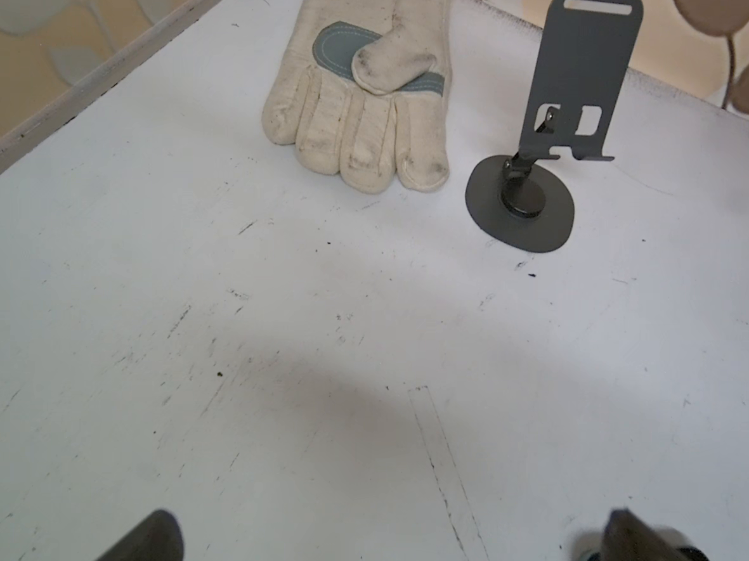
> the 3d offset from hand to the thin grey metal stand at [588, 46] in hand frame
Options: left: 4.3 inches, down: 3.8 inches, forward: 8.2 inches | right: 4.3 inches, down: 3.8 inches, forward: 8.2 inches | right: 4.3 inches, up: 3.8 inches, forward: 8.2 inches | left: 4.3 inches, up: 3.8 inches, forward: 8.2 inches
right: 4.3 inches, up: 3.8 inches, forward: 8.2 inches
> Estimate the vertical offset, in the gripper frame, from the end-effector axis to the cream work glove.
Options: up: 2.4 inches | down: 2.4 inches
up: 2.4 inches
> Forward gap along the gripper's axis between gripper tips and the cream work glove?
Options: 5.0 inches | 23.9 inches | 2.3 inches | 10.9 inches
10.9 inches
> The cream work glove, left of the hand or right of it?
Options: left | right
left
